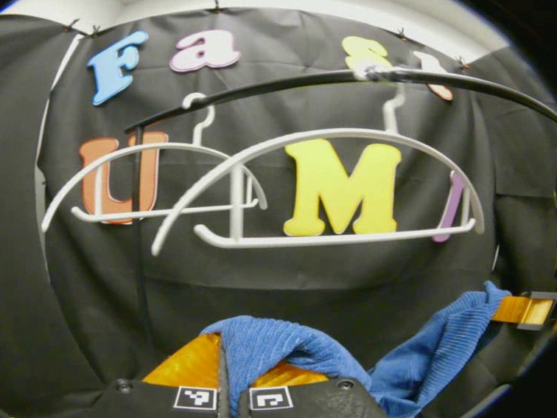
1. When you look at this photo, can you tell me which of the two, the rail located at (326, 79) or the spot at (63, 165), is positioned farther away from the camera that took it?
spot at (63, 165)
2. I'd like to know the distance between the spot at (278, 102) and the spot at (393, 223). Measure in millimetres. Leave out the unit.
457
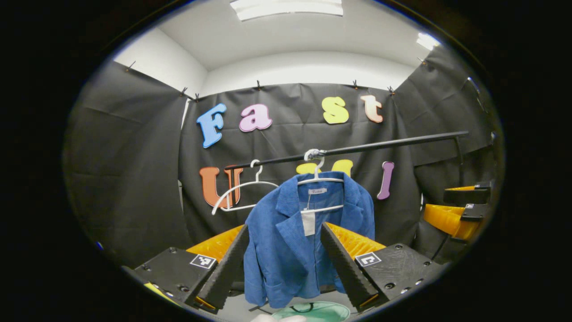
3. When you look at this photo, can you tell me which of the two, the spot at (281, 75) or the black horizontal rail located at (357, 147), is positioned farther away from the camera that took it?
spot at (281, 75)
4. I'd like to know the distance between the spot at (281, 75) and the black horizontal rail located at (357, 147). Measure in millimetres. Leave out the unit.
1490
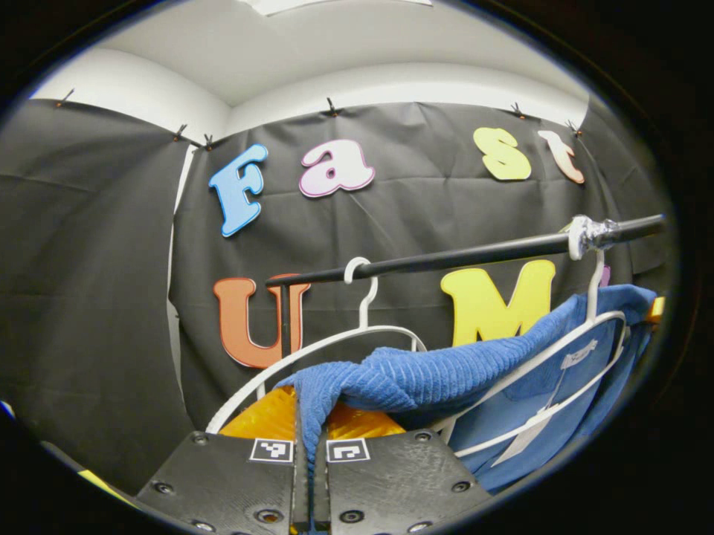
5. When you look at this photo, can you tell me which of the two, the black rail located at (471, 256) or the blue ribbed garment located at (433, 375), is positioned farther away from the camera that took it?
black rail
6. I'd like to know the distance between the black rail located at (471, 256) and the spot at (197, 389). Measure in millimetres. Leave out the unit.
793
